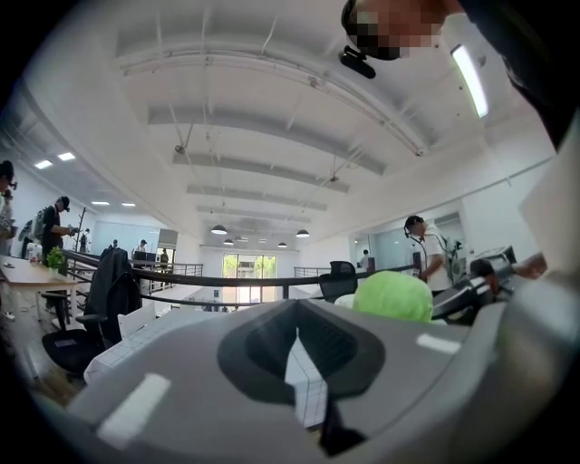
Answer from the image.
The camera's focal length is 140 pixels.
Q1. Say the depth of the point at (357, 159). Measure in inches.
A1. The point at (357, 159) sits about 108.3 in away.

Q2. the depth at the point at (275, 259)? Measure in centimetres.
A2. It's about 618.9 cm away.

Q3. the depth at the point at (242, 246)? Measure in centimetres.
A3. Roughly 596.1 cm.

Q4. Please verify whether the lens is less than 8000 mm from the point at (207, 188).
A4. Yep

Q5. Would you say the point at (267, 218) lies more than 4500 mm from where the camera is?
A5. Yep

